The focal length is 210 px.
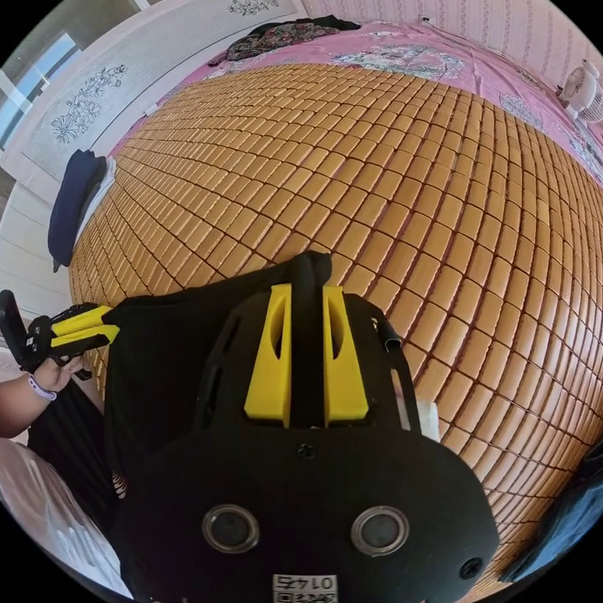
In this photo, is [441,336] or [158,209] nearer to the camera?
[441,336]

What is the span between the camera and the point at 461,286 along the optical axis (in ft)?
0.475

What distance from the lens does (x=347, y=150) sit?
202 millimetres

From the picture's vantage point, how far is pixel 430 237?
16.1 centimetres

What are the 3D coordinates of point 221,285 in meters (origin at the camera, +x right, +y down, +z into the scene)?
(-0.078, -0.015, 0.196)

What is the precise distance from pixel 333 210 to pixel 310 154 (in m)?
0.092

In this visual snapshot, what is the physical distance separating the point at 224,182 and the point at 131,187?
29.3cm

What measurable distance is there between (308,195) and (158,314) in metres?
0.215

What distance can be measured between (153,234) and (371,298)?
0.974 feet

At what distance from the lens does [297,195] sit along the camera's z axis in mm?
204

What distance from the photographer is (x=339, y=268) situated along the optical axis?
7.00 inches

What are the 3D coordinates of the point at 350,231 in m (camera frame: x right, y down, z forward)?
(0.045, -0.064, 0.182)

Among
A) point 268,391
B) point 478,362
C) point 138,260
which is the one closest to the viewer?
point 268,391

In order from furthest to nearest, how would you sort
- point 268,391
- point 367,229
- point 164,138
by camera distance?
point 164,138 > point 367,229 > point 268,391

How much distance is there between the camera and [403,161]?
181mm

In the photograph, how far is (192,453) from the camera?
0.144 feet

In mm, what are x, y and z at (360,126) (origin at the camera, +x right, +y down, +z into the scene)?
(76, -227, 206)

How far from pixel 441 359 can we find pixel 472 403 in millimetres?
48

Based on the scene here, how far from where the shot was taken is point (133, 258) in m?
0.252

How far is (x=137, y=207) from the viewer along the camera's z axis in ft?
0.933

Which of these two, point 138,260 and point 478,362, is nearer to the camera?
point 478,362

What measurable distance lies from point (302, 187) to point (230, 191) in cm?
9.4
